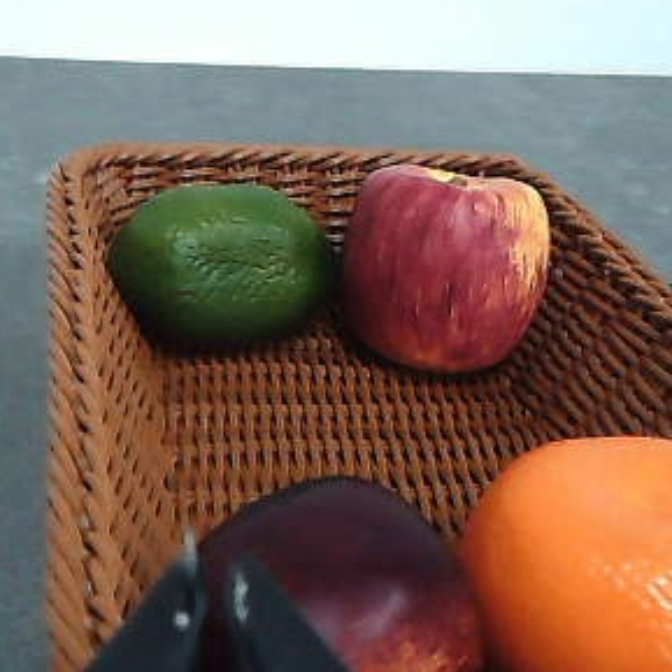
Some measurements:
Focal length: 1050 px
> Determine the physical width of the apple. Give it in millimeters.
Looks like 68 mm.
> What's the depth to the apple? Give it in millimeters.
Maybe 344 mm.
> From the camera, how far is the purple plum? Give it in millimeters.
The camera is 208 mm from the purple plum.
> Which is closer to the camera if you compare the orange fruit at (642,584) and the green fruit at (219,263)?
The closer one is the orange fruit.
